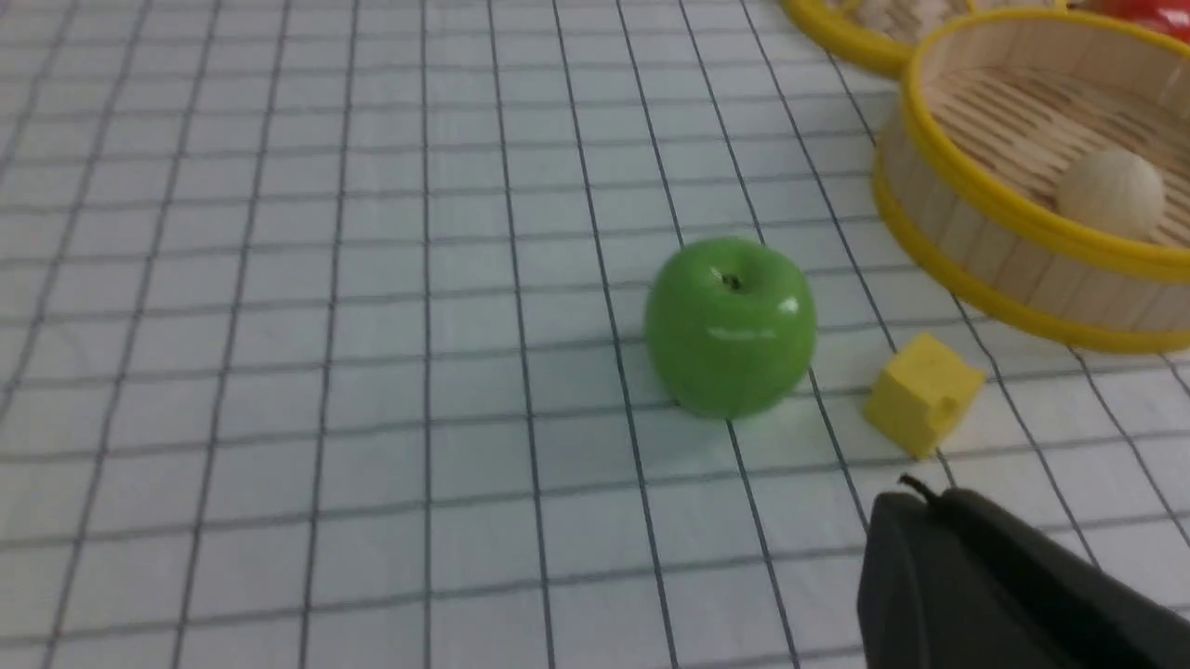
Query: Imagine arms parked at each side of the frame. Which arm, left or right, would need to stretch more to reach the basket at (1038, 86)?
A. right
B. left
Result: B
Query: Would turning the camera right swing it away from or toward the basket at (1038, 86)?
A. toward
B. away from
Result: A
